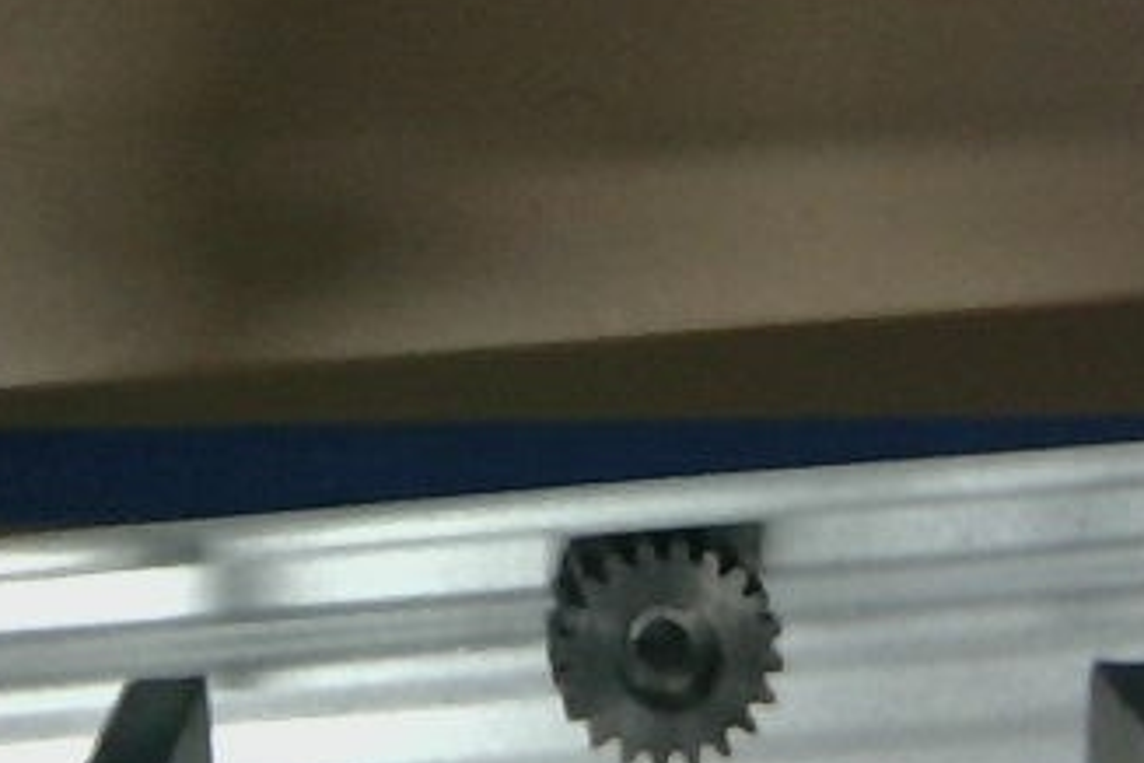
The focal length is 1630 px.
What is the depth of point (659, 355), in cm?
15.7
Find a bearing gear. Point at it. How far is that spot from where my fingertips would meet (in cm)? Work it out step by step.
Where the fingertips would meet: pixel (641, 726), depth ≈ 16.0 cm
Bearing gear: pixel (659, 631), depth ≈ 15.1 cm
Forward = object depth - fingertip depth = 15.1 - 16.0 = -0.9 cm
Right of the fingertips ≈ 0.1 cm
Down from the fingertips ≈ -1.2 cm
Straight-line distance = √(forward² + right² + down²) = √((-0.9)² + 0.1² + (-1.2)²) = 1.5 cm
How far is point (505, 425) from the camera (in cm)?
15.8
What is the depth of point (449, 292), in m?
0.15
